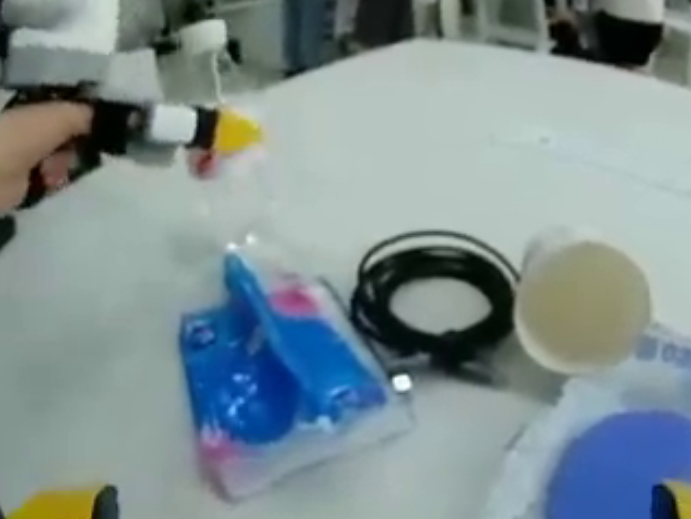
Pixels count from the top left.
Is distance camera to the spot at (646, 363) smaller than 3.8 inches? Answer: No.
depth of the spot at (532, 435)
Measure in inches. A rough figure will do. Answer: Roughly 7 inches.
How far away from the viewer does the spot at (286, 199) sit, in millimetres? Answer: Roughly 424 millimetres.
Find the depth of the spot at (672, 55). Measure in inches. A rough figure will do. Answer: Roughly 83 inches.
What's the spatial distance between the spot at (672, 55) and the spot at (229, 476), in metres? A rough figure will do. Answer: Roughly 3.12 metres.
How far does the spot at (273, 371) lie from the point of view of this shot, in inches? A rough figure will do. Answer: Roughly 9 inches.
